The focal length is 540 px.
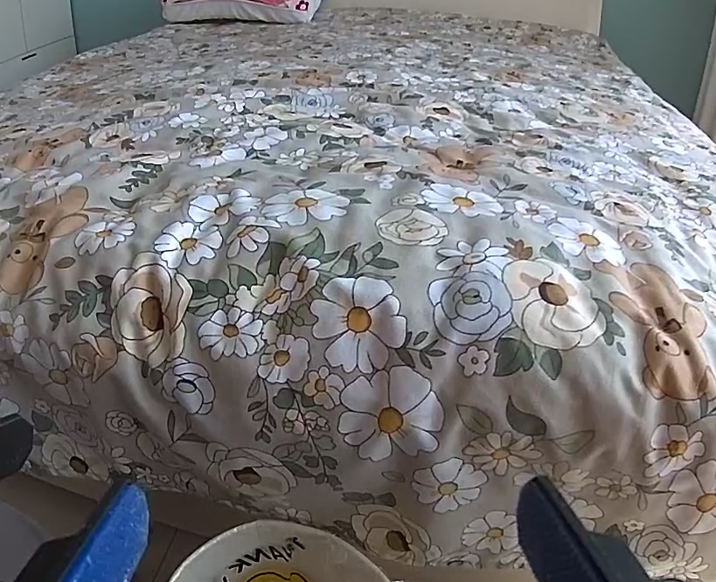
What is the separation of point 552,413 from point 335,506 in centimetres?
23.0

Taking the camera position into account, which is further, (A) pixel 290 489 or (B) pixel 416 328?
(A) pixel 290 489

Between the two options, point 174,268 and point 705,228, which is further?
point 705,228

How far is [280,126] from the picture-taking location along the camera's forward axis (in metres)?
0.740

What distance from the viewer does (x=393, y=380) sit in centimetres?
39.2

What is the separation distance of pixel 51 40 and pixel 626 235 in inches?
118.03

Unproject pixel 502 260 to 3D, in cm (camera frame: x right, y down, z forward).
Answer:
(11.9, -2.6, 43.3)

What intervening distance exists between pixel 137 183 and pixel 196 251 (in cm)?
20.6

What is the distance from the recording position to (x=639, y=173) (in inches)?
27.09

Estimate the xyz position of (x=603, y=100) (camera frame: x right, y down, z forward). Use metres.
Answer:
(0.551, -0.437, 1.066)

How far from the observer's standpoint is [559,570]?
95 millimetres

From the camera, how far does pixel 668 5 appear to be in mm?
1852

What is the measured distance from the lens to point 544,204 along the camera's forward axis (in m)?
0.553

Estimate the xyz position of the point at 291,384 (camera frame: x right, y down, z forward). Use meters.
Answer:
(-0.051, 0.073, 0.410)

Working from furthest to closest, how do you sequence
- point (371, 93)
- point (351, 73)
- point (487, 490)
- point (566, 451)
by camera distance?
point (351, 73), point (371, 93), point (487, 490), point (566, 451)

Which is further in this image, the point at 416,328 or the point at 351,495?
the point at 351,495

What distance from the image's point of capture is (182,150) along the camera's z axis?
67.7 centimetres

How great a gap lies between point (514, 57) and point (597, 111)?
586mm

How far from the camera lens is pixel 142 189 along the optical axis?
0.585m

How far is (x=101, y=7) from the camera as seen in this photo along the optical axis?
2440 mm

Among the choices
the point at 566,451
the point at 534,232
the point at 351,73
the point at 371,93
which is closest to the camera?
the point at 566,451

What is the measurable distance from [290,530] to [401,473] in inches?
6.68
